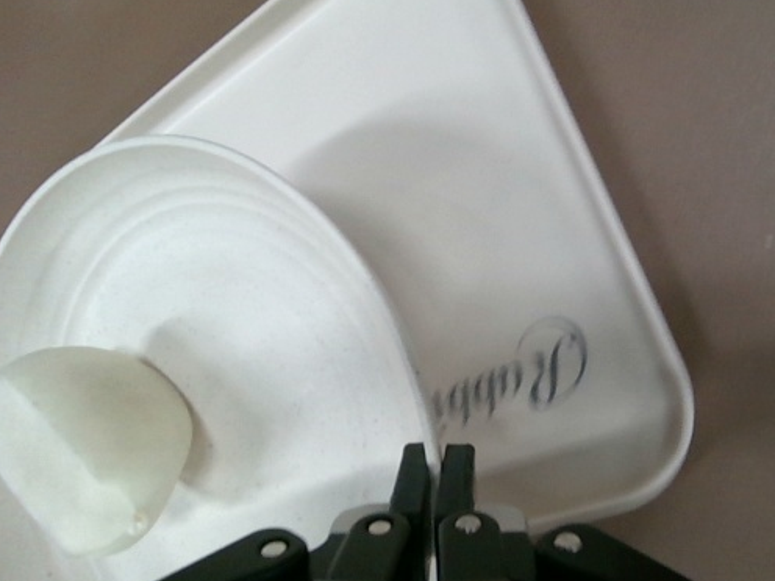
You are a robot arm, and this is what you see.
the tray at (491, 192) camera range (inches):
8.3
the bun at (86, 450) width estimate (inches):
2.6
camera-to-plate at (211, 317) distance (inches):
8.0
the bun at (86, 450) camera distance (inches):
7.1
